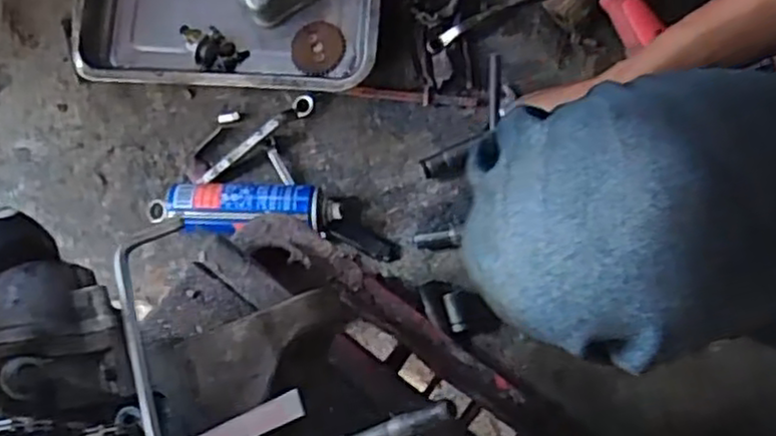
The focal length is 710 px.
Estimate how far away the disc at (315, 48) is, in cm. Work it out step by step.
Endpoints: (318, 20), (318, 77)
True span ≈ 6.5 cm
Span in pixels = 77 - 20 = 57 px
Depth = focal length × true span / span in pixels = 710 × 6.5 / 57 = 81.0 cm
